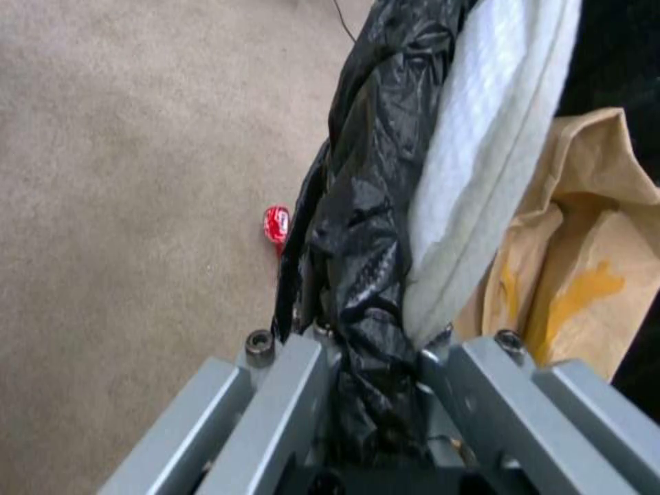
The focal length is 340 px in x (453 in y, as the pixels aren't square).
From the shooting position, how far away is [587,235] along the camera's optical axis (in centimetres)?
16.2

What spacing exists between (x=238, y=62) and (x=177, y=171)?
15.86 inches

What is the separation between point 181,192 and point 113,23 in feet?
1.360

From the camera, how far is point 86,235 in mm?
544

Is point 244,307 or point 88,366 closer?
point 88,366

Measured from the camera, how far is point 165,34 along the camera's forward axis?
2.876 feet

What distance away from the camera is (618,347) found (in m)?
0.151

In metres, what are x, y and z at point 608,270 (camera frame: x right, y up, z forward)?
(0.128, -0.009, 0.155)

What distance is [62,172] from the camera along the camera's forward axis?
1.878 ft

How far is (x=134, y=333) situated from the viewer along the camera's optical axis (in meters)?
0.509

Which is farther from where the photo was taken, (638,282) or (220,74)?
(220,74)

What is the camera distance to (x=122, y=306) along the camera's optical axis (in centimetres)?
51.9

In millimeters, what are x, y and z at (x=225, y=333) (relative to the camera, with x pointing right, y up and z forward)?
(-181, -113, 575)

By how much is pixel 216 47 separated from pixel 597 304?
1020 millimetres

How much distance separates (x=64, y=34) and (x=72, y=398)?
610 millimetres

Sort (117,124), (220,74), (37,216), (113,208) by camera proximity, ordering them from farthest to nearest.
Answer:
(220,74) → (117,124) → (113,208) → (37,216)

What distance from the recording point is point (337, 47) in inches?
53.15
